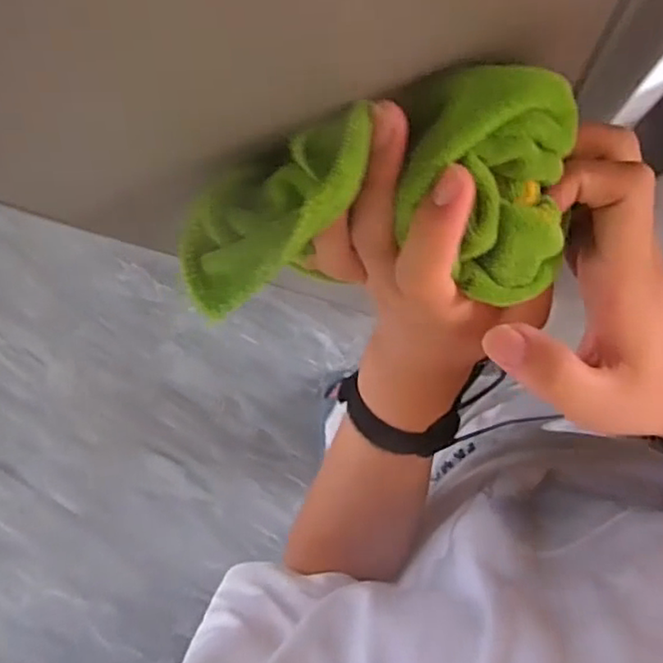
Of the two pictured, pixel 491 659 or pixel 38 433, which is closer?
pixel 491 659

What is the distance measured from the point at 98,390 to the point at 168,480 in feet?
0.85

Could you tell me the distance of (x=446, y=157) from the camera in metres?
0.22

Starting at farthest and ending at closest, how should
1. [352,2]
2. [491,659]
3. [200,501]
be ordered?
[200,501], [352,2], [491,659]

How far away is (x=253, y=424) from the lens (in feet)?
4.55

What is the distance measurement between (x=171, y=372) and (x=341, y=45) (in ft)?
3.00

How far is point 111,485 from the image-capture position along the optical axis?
1.47 m

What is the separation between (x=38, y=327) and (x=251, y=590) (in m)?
1.27

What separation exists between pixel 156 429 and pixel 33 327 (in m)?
0.39

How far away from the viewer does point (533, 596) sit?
29.7 cm

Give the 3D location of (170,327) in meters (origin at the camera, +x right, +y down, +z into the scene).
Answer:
(-0.354, -0.008, 1.415)

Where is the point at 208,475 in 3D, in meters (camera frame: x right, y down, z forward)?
(-0.271, 0.316, 1.412)

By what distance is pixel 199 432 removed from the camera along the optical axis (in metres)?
1.42

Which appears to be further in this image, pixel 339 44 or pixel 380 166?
pixel 339 44

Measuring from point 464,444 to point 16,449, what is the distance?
1.28m

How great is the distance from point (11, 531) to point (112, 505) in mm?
246

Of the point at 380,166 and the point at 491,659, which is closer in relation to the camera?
the point at 380,166

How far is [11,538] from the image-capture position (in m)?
1.48

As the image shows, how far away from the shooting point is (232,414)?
1.40 metres

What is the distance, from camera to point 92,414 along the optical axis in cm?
146.1

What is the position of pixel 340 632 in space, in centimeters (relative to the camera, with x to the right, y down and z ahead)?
(0.5, 16.1, 34.5)

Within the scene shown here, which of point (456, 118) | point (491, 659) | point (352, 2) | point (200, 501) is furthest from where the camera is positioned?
point (200, 501)

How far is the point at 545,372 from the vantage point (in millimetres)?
256
